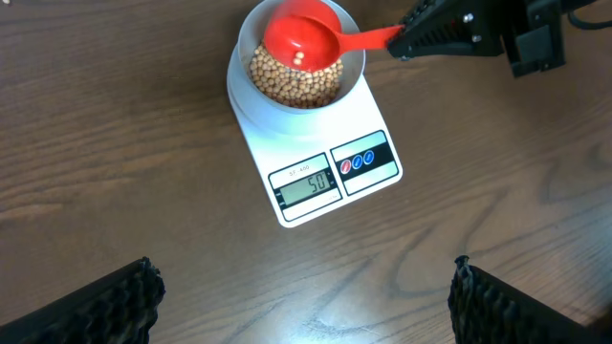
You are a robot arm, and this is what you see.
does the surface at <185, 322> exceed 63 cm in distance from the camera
no

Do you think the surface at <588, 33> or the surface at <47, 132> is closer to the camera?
surface at <47, 132>

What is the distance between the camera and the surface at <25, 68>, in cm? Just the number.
32.7

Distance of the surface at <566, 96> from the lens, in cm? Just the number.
42.8

